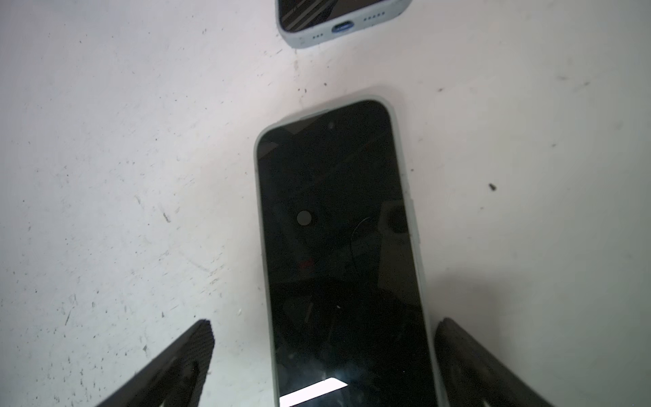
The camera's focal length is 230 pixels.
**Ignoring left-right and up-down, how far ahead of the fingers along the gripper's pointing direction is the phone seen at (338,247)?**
23 millimeters.

